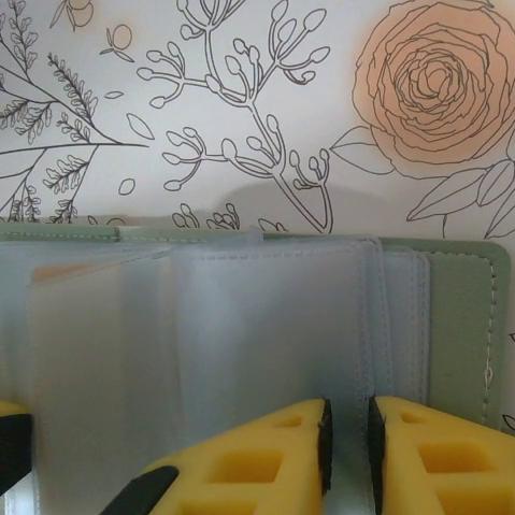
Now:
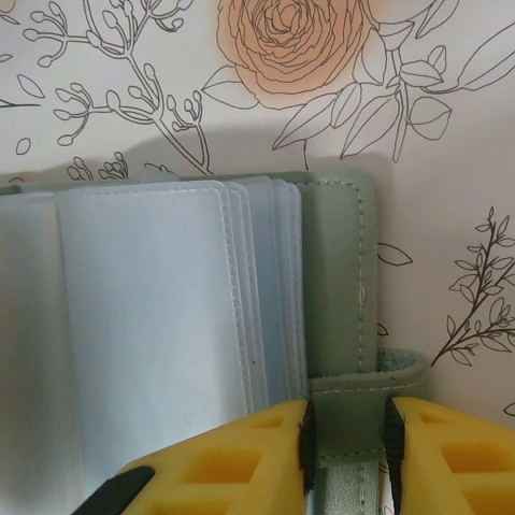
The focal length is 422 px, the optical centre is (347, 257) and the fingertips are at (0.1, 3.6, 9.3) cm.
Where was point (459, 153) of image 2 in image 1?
out of view
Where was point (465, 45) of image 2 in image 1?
out of view
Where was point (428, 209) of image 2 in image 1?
out of view
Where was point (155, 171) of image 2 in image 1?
[270, 229]
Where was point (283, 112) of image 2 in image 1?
[422, 182]
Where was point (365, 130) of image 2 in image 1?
out of view
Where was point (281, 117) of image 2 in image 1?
[419, 187]
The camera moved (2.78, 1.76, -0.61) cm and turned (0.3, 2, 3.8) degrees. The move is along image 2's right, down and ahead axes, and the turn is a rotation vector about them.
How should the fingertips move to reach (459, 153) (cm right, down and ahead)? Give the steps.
Same point in image 1: out of view, so can't triangulate
Depth by eye ≈ 9.1 cm
Right of the camera = (x - centre x) · depth / focal length = (459 - 347) · 9.1 / 422 = 2.4 cm
Down from the camera = (y - centre y) · depth / focal length = (153 - 257) · 9.1 / 422 = -2.2 cm
Offset = (right, down, depth) - fingertips = (2.4, -2.2, 9.1) - (0.1, 3.6, 9.3) = (2.3, -5.8, -0.2) cm
Between the fingers? no
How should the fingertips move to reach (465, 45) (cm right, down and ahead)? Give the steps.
Same point in image 1: out of view, so can't triangulate
Depth by eye ≈ 8.9 cm
Right of the camera = (x - centre x) · depth / focal length = (465 - 347) · 8.9 / 422 = 2.5 cm
Down from the camera = (y - centre y) · depth / focal length = (45 - 257) · 8.9 / 422 = -4.5 cm
Offset = (right, down, depth) - fingertips = (2.5, -4.5, 8.9) - (0.1, 3.6, 9.3) = (2.4, -8.1, -0.4) cm
Between the fingers? no
